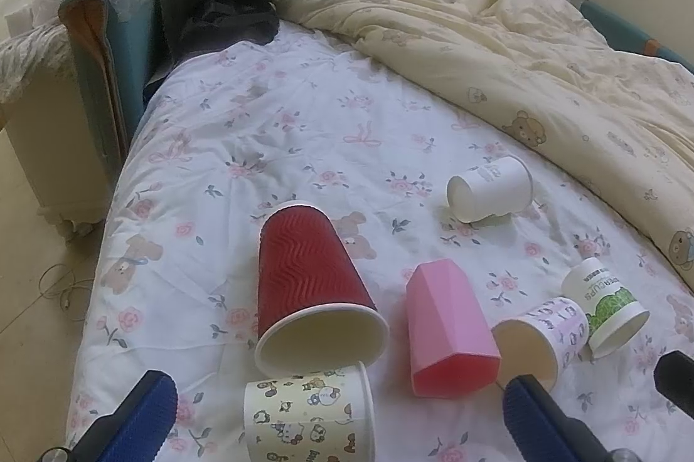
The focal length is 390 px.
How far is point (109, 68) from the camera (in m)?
0.359
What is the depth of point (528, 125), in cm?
48.6
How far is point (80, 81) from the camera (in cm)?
37.5
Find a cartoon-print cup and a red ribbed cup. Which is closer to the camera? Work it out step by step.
Cartoon-print cup: at (313, 422), depth ≈ 19.5 cm
Red ribbed cup: at (320, 320), depth ≈ 22.3 cm
Comparison: 19.5 < 22.3
Closer: cartoon-print cup
